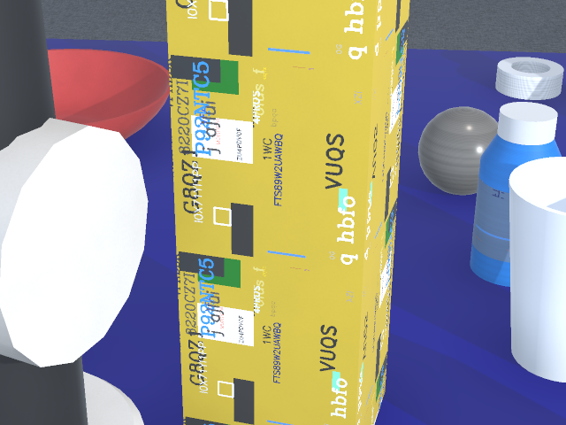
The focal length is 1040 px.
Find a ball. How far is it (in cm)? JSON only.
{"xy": [455, 148], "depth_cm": 64.3}
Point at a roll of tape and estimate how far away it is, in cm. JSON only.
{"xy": [529, 78], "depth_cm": 83.3}
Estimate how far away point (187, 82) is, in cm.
36.2
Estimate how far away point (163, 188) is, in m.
0.683
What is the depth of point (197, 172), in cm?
37.6
